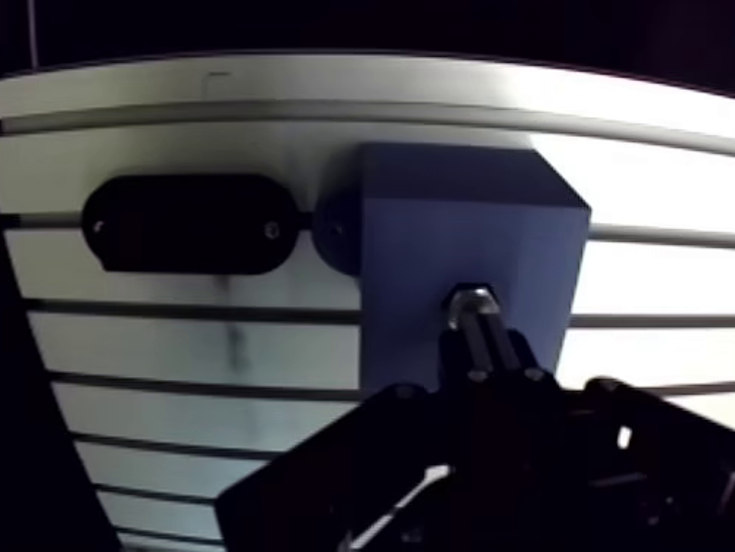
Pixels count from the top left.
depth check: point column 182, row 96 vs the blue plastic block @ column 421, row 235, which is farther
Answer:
That's point column 182, row 96.
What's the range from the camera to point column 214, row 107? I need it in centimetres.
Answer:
About 23.2 centimetres from the camera.
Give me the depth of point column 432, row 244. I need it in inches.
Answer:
I'd estimate 7.0 inches.
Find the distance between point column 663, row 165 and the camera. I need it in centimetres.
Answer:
Somewhere near 23.3 centimetres.
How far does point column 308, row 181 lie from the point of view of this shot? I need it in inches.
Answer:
9.5 inches.
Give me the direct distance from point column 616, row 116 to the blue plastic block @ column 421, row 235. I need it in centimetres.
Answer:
roughly 11.9 centimetres
